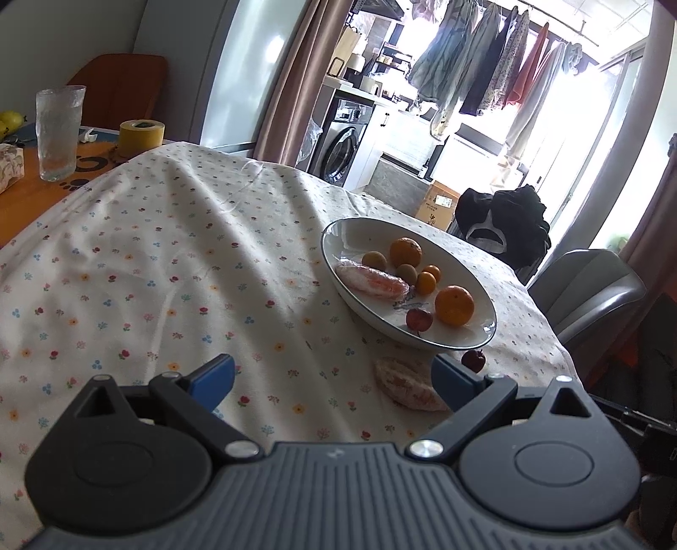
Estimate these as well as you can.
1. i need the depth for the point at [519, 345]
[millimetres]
349
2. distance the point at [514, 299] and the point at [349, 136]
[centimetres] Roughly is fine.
167
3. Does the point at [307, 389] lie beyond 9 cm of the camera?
yes
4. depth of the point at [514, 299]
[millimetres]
449
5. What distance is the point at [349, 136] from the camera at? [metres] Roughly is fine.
1.82
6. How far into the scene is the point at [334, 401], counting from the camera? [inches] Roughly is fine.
8
